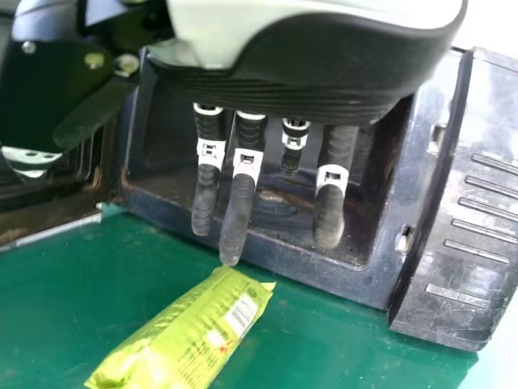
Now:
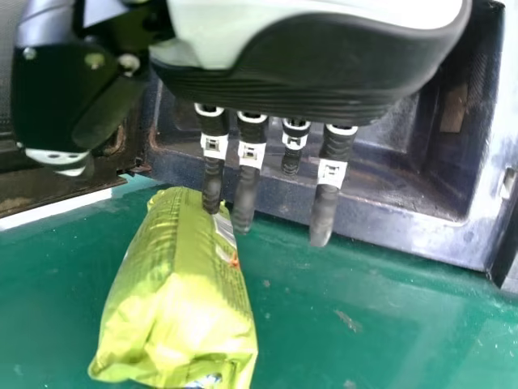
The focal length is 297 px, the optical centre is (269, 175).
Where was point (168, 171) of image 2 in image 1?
[135, 204]
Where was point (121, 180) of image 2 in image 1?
[97, 210]
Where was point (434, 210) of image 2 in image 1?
[345, 253]
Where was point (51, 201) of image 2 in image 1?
[41, 229]
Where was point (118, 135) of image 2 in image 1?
[95, 175]
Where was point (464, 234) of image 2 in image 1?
[364, 278]
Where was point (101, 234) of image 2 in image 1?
[78, 257]
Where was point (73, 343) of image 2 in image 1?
[52, 333]
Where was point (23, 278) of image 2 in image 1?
[21, 288]
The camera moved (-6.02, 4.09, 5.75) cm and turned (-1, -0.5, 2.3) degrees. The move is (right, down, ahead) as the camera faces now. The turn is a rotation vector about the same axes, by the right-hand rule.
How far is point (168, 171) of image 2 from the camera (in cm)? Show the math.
Match in image 1: (135, 204)
Lens distortion: too large to triangulate
Estimated depth ~ 28.0 cm
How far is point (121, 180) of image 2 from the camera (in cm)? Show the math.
Match in image 1: (97, 210)
Lens distortion: too large to triangulate
Estimated depth ~ 26.6 cm
